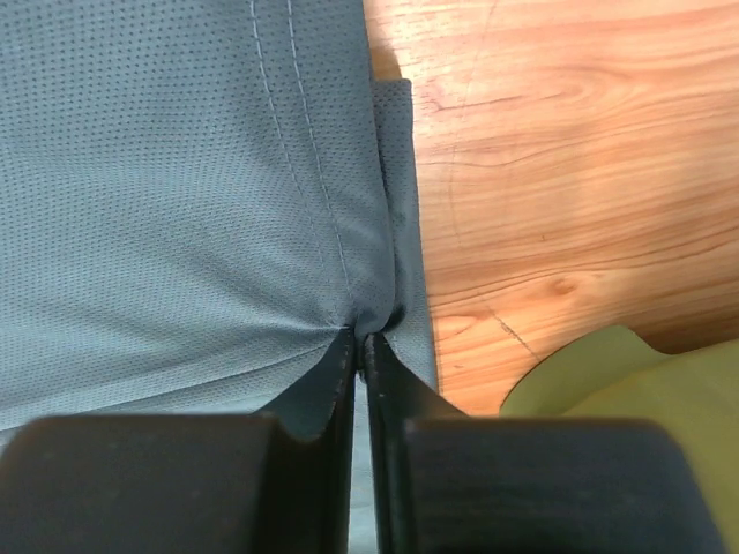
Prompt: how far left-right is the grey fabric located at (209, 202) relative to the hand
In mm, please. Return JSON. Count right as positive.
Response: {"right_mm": -38}

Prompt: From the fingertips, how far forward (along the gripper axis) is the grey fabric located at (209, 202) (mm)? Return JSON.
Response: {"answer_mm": 6}

